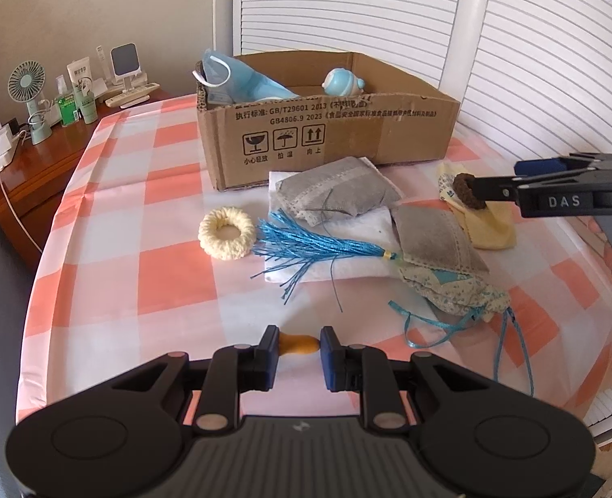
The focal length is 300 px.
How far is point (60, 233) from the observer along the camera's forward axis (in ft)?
0.690

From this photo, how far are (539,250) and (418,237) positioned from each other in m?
0.158

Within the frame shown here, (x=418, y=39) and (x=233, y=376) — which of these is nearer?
(x=233, y=376)

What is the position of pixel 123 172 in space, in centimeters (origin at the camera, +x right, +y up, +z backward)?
(-19.3, 8.3, -27.2)

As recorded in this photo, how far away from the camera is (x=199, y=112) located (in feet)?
0.650

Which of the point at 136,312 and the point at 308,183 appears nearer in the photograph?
the point at 136,312

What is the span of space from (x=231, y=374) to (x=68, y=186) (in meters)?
0.339

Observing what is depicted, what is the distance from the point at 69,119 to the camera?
506mm

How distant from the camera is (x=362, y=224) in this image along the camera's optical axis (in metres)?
0.225

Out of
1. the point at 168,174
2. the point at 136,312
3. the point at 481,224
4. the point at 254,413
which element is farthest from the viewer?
the point at 168,174

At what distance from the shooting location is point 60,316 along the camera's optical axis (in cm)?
15.7

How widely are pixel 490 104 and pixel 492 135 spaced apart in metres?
0.056

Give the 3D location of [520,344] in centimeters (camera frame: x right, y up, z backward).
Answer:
(15.1, -6.4, -16.5)

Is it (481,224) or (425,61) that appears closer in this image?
(481,224)

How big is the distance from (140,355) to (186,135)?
27.5 cm

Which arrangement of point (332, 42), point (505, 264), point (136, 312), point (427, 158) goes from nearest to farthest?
point (136, 312) → point (505, 264) → point (427, 158) → point (332, 42)

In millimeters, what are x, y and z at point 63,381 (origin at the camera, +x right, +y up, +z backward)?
(-152, -81, -129)

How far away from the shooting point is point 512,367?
15.3 cm

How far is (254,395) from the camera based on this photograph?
14.4 cm

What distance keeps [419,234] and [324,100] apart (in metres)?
0.127

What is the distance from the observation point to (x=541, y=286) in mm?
200

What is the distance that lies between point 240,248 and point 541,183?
0.673 feet

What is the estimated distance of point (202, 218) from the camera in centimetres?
23.5
